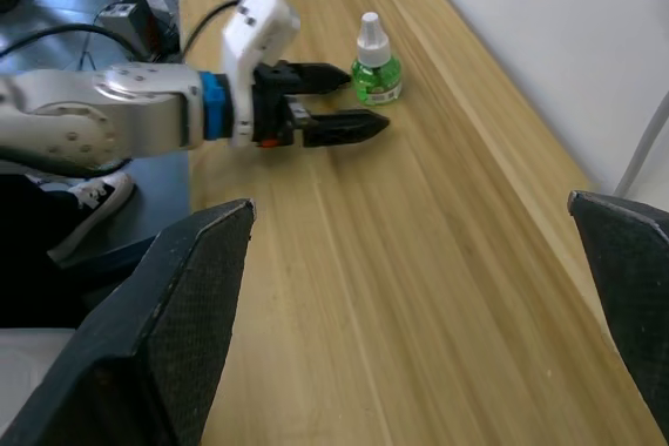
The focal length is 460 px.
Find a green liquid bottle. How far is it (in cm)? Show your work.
Pixel: (377, 69)
Endpoints: (376, 14), (376, 103)
Apparent size = 103 − 14 = 89 px
True size ≈ 7.6 cm
Distance = focal length × true size ÷ apparent size = 460 × 7.6 ÷ 89 = 39.3 cm
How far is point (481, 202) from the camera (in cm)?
32.3
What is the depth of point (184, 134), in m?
0.33
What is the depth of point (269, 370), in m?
0.27
